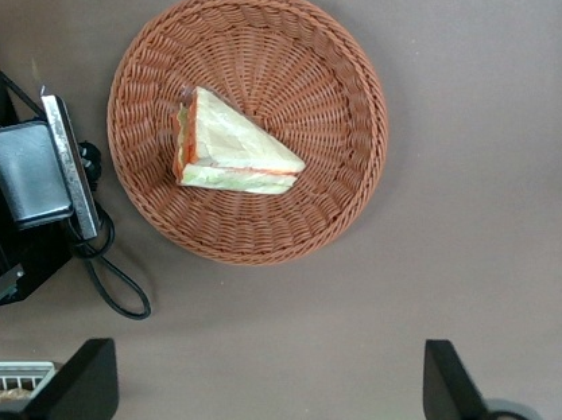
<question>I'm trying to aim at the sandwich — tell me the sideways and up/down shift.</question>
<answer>left by 71 millimeters; up by 21 millimeters</answer>
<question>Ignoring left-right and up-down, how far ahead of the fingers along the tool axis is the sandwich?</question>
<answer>approx. 343 millimeters</answer>
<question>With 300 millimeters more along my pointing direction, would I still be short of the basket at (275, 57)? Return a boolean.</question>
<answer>true</answer>
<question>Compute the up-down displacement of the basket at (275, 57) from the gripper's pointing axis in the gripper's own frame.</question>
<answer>up by 115 millimeters</answer>
